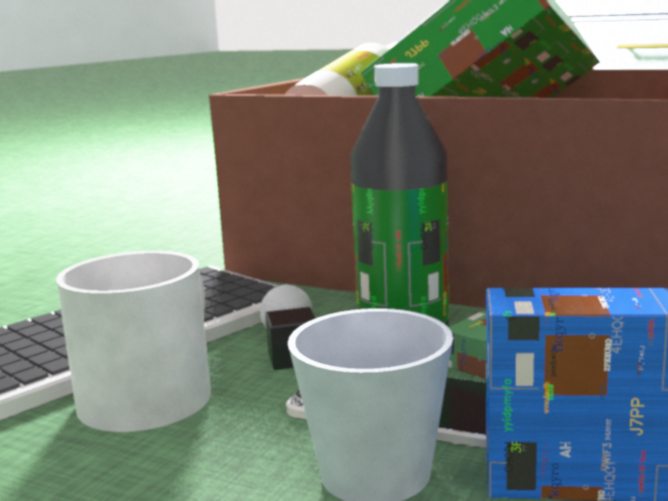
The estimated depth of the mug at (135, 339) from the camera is 48.6 centimeters.
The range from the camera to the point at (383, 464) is 40.1 centimeters.
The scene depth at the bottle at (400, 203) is 56.0 centimeters.
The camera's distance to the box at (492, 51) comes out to 68.6 centimeters.
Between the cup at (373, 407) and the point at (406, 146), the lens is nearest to the cup at (373, 407).
